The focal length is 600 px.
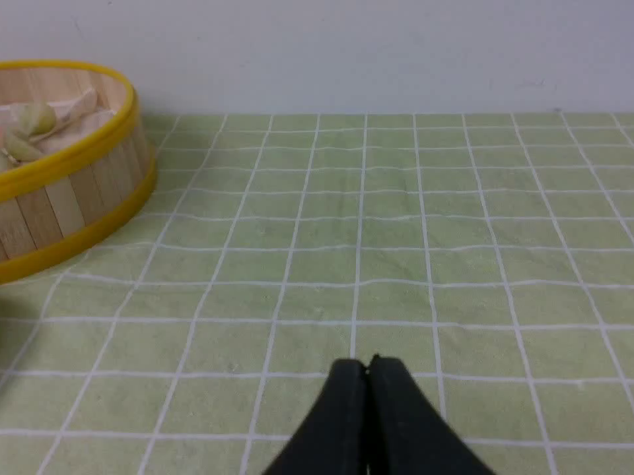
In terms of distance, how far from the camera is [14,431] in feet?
0.985

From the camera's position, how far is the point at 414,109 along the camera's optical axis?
59.3 centimetres

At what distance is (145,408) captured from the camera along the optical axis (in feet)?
1.001

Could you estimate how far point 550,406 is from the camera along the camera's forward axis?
28.8 cm

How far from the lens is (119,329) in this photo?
1.166 ft

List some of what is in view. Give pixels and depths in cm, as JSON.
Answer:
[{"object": "basket", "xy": [37, 211], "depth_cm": 39.4}]

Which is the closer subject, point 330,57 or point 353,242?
point 353,242

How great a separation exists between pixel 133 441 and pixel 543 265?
26.3cm

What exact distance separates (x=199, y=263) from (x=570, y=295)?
0.782 ft

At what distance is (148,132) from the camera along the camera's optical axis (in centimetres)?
59.2

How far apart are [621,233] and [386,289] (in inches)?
6.88

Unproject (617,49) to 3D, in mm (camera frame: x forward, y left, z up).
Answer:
(537, -273, 171)

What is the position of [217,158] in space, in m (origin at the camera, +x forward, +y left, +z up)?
(0.537, 0.088, 0.070)

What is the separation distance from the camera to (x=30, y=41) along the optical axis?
0.605 m

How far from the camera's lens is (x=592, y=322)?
33.4cm

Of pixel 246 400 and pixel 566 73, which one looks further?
pixel 566 73

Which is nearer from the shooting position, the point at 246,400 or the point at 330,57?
the point at 246,400

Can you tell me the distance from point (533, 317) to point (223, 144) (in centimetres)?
33.3
